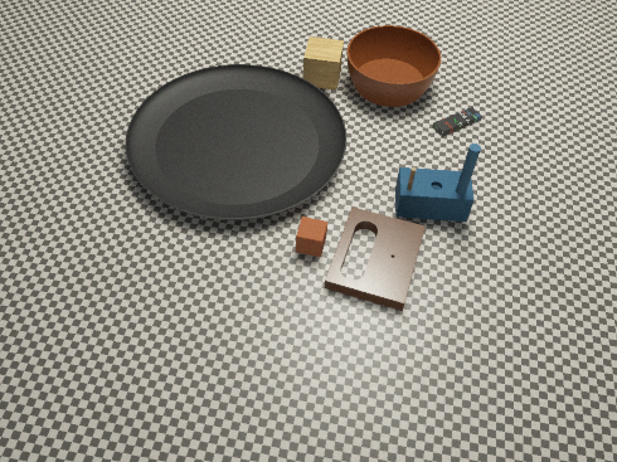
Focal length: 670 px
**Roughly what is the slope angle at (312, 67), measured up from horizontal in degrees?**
90 degrees

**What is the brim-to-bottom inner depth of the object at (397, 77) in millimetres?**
46mm

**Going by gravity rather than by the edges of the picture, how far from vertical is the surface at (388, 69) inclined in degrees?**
90 degrees

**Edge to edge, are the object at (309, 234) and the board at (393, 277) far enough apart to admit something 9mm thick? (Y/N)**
Y

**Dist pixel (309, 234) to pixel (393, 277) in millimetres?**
101mm

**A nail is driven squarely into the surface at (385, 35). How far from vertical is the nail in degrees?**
80 degrees

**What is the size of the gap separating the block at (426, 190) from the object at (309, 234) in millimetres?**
87mm

